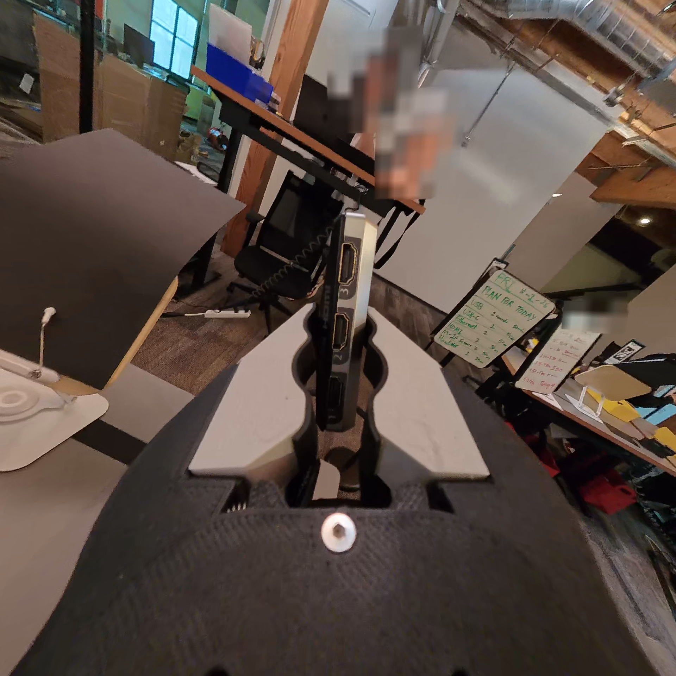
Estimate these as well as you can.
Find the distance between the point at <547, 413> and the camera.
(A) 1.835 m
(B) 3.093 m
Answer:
(A) 1.835 m
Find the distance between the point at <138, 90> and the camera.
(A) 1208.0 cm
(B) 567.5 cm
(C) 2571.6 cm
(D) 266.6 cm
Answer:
(D) 266.6 cm
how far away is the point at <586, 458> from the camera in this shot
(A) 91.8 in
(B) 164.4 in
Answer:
(A) 91.8 in
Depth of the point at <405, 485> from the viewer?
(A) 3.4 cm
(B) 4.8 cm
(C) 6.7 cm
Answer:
(C) 6.7 cm
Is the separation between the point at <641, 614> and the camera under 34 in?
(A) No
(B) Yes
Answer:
(A) No
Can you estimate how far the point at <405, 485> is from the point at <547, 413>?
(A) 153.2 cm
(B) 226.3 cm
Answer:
(B) 226.3 cm
